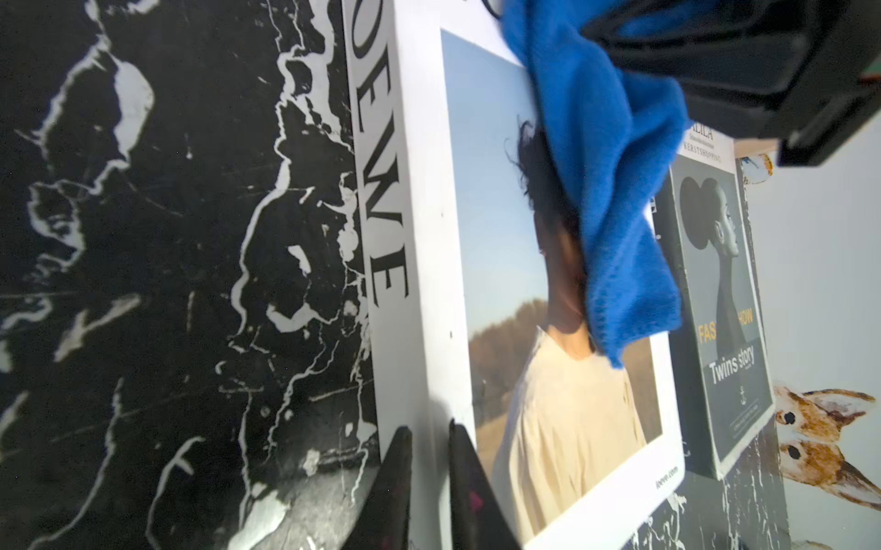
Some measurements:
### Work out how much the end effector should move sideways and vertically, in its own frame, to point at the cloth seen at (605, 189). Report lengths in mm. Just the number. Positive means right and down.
(+73, -57)

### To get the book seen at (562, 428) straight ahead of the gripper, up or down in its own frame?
down

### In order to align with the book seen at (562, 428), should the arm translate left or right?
right

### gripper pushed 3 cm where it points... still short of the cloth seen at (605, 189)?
yes

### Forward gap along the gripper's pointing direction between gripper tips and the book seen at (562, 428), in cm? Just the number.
2.6

